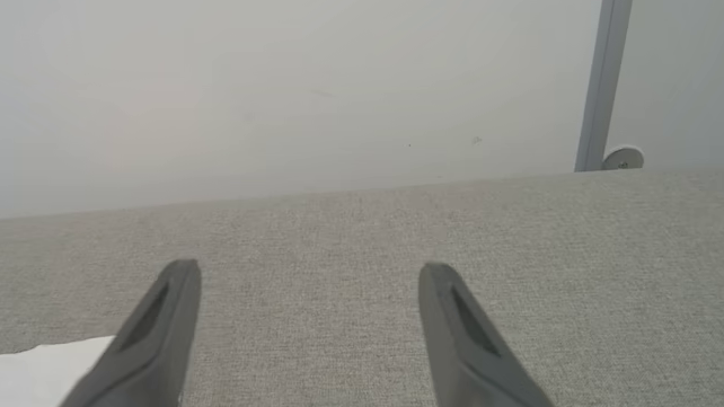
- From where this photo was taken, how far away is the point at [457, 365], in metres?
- 0.090 metres, roughly.
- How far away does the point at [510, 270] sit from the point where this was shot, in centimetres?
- Roughly 31.3 centimetres.
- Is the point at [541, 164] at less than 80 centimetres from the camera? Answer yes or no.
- yes
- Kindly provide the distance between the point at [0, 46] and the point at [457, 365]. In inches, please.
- Just about 21.0 inches.
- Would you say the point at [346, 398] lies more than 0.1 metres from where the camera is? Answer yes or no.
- yes
